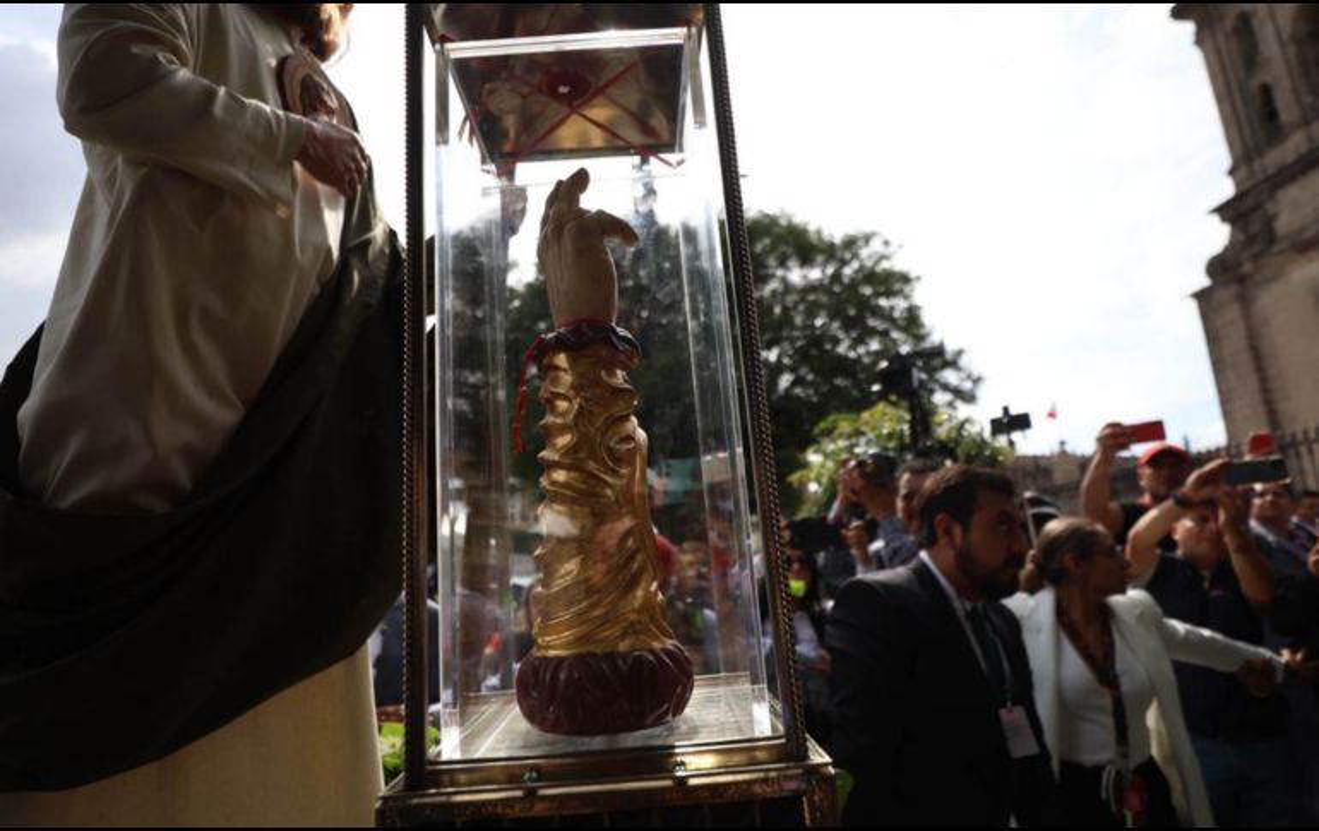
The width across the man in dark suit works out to 0.4m.
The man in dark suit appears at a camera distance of 2.2m.
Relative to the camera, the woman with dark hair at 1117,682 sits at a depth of 2.5m.
